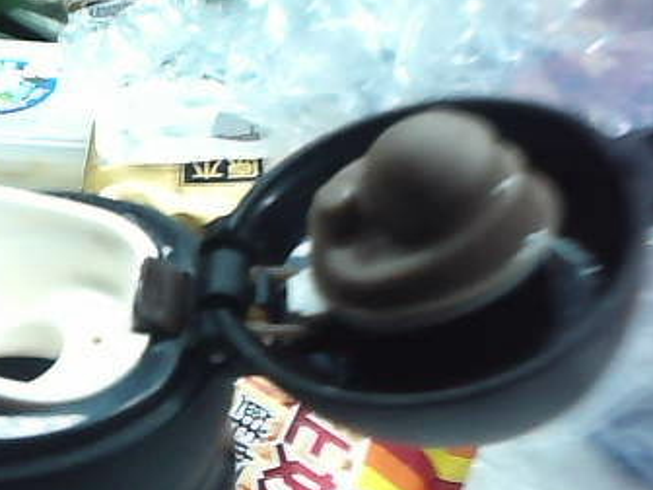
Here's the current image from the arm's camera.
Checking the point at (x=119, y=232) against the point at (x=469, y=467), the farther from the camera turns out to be the point at (x=469, y=467).
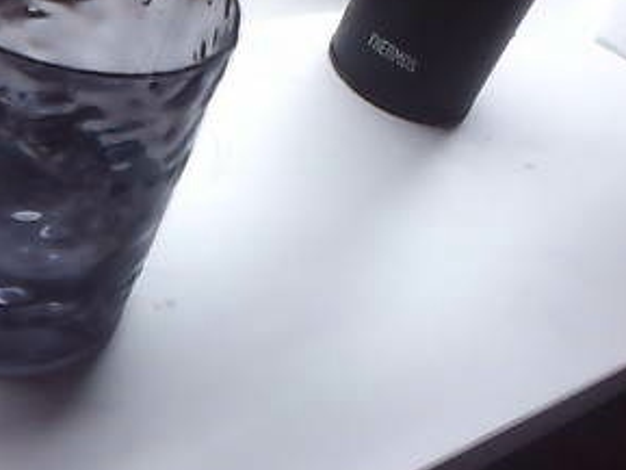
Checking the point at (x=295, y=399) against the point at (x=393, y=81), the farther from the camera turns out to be the point at (x=393, y=81).
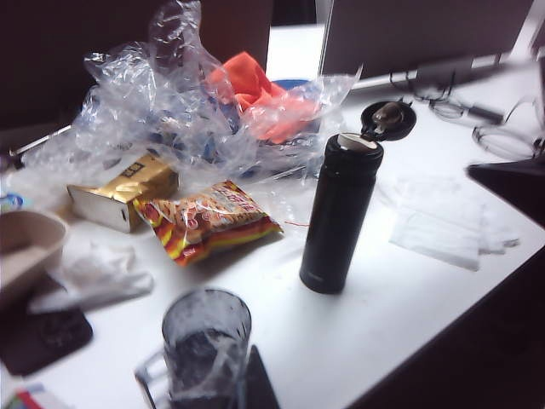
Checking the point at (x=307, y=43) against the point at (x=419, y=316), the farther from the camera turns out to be the point at (x=307, y=43).
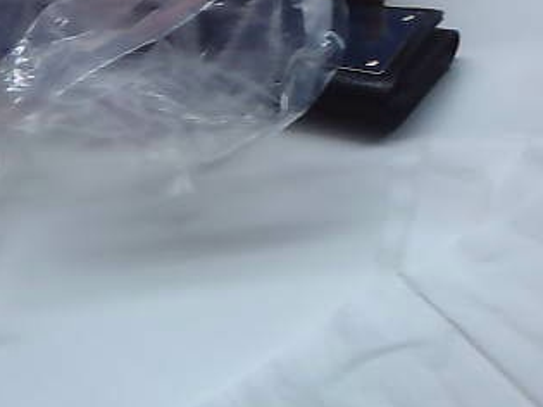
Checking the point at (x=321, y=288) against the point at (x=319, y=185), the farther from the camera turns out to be the point at (x=319, y=185).
